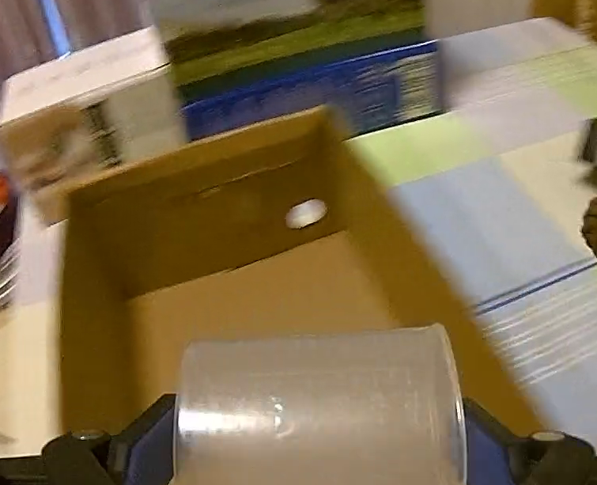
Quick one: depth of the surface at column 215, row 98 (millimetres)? 569mm.
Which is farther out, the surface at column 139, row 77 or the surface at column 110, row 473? The surface at column 139, row 77.
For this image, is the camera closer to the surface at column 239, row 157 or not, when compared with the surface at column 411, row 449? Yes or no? No.
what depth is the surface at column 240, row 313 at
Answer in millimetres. 470mm.
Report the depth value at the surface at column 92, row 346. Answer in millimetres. 364mm.
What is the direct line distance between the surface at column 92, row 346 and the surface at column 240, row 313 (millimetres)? 138mm.
